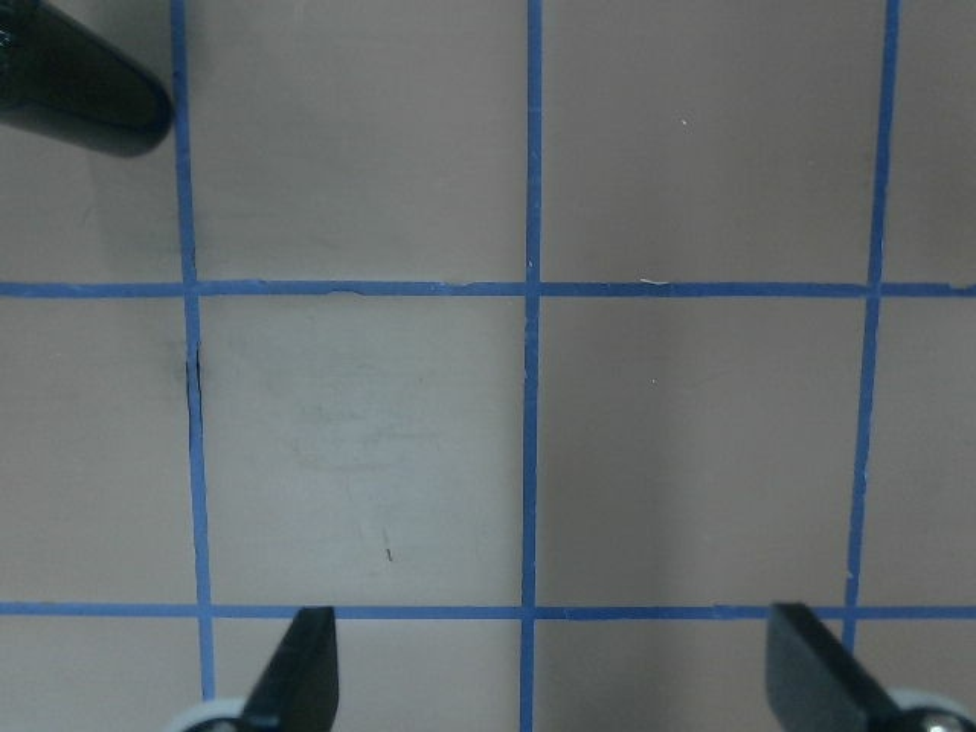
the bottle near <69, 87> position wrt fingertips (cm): left: 24.2, then up: 18.5, then forward: 24.1
